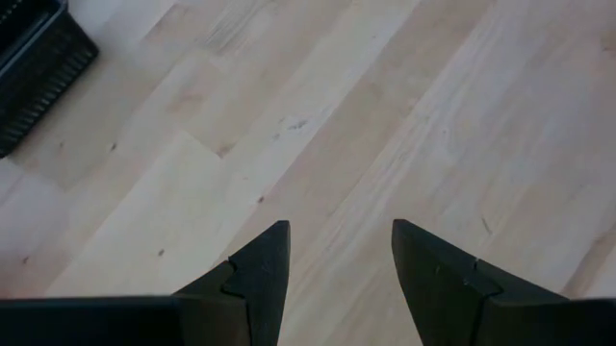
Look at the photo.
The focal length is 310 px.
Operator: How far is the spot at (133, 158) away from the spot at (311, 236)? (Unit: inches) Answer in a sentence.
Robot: The distance separating the spot at (133, 158) and the spot at (311, 236) is roughly 6.3 inches.
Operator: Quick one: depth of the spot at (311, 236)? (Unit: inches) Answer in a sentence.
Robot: The camera is separated from the spot at (311, 236) by 8.5 inches.
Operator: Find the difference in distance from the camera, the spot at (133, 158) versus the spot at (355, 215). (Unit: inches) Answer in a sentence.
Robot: Relative to the camera, the spot at (133, 158) is deeper than the spot at (355, 215) by 1.4 inches.
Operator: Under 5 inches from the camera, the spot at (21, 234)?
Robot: no
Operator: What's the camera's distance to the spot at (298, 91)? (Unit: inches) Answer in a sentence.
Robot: The depth of the spot at (298, 91) is 9.6 inches.
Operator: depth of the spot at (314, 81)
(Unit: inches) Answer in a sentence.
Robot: The camera sees the spot at (314, 81) at a depth of 9.6 inches.
